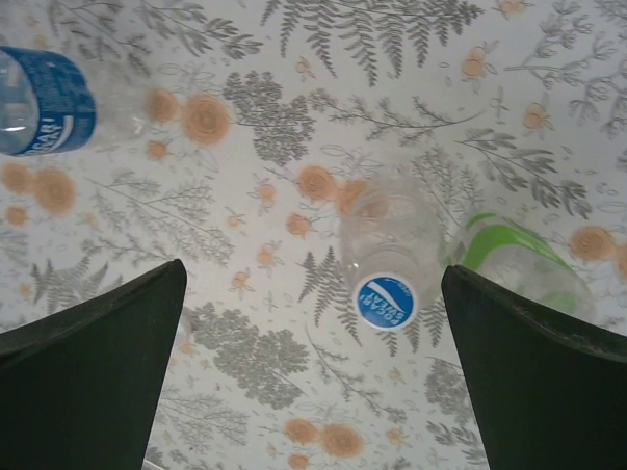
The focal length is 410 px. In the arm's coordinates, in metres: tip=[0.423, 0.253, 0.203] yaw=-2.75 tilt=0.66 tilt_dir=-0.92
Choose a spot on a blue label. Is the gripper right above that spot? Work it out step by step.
Blue label: pixel (64, 101)
Spot straight below the gripper: (362, 189)
Offset right in the picture ~ -0.176 m
Offset up in the picture ~ 0.065 m
Picture right, in the arm's axes = (cos(yaw), sin(yaw)) = (cos(-2.75), sin(-2.75)) = (-0.924, -0.382)
Picture up, in the arm's axes = (-sin(yaw), cos(yaw)) = (0.382, -0.924)
Move = offset right * picture right + offset up * picture up = -0.176 * (-0.924, -0.382) + 0.065 * (0.382, -0.924) = (0.187, 0.007) m
Target = tip + move = (0.423, 0.253) + (0.187, 0.007) = (0.610, 0.260) m
Length of the move = sqrt(0.187**2 + 0.007**2) = 0.187 m
Lined up (within 0.02 m)? 0.187 >= 0.02, so no
